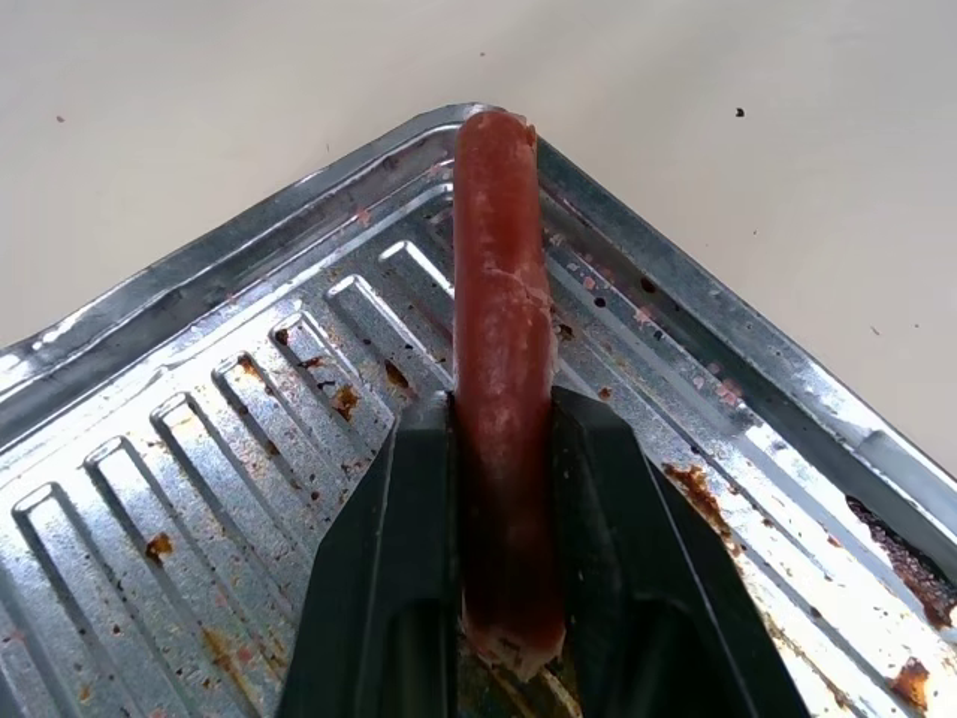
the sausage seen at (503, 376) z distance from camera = 9 centimeters
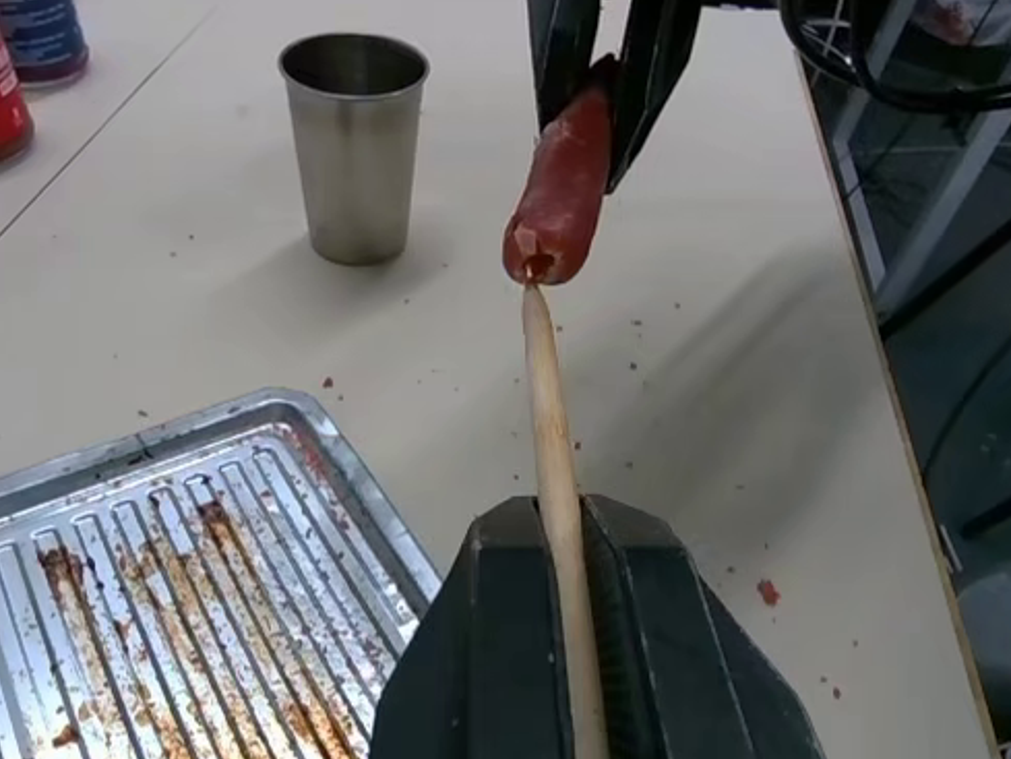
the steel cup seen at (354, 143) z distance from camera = 33 centimeters
